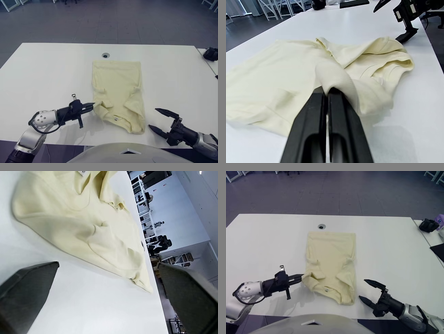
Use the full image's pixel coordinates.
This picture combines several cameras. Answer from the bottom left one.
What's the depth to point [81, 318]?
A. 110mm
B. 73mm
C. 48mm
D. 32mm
A
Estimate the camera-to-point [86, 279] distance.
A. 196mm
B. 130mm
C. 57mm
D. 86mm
B
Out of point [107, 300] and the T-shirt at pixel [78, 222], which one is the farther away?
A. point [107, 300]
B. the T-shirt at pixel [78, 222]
A
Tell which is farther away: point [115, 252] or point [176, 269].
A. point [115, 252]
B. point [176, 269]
A
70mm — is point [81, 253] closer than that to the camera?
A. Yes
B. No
B
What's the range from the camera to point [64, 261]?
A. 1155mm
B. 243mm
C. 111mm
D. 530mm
C
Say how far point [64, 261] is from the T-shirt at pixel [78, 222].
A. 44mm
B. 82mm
A
